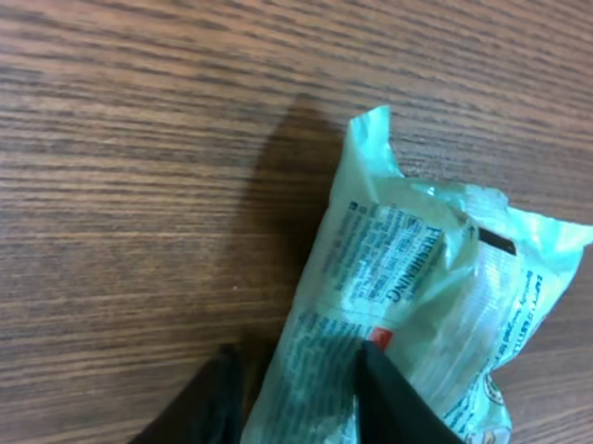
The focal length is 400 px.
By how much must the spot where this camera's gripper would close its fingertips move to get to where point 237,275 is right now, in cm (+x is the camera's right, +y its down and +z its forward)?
(-1.5, -2.0, 0.7)

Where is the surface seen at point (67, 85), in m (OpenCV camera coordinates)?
(-0.046, -0.027, 0.080)

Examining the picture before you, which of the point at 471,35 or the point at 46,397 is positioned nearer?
the point at 46,397

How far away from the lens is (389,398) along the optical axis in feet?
0.218

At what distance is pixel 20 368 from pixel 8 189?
0.128ft

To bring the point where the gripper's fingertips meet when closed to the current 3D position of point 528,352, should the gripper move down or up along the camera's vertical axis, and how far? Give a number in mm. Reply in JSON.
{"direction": "down", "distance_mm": 19}

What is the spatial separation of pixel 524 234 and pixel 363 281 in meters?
0.046

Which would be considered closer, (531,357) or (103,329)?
(103,329)

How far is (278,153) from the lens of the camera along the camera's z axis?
0.330 feet

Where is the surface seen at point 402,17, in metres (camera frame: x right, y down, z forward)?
(0.028, -0.055, 0.107)

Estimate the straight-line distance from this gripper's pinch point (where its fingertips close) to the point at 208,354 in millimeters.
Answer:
24

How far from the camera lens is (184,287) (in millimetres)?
98

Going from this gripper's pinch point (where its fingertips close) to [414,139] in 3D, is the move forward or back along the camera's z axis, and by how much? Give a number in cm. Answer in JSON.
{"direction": "forward", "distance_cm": 2.1}

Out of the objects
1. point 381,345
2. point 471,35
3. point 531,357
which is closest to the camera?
point 381,345

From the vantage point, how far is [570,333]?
0.557 feet

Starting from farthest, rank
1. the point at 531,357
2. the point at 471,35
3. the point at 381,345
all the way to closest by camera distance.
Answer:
the point at 531,357
the point at 471,35
the point at 381,345

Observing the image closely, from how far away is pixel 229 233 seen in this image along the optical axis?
99 millimetres

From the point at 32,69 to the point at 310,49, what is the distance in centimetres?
6.0

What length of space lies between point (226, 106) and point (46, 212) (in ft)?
0.147

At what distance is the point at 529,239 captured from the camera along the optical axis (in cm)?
9.9

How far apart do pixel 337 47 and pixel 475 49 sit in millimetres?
47

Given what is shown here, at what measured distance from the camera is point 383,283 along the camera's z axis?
84mm

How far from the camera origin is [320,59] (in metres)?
0.100

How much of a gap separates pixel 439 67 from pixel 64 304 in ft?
0.376

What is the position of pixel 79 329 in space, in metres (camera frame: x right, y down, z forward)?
(-0.049, 0.024, 0.090)

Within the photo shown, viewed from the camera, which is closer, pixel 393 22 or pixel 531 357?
pixel 393 22

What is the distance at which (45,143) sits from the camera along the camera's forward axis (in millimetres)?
81
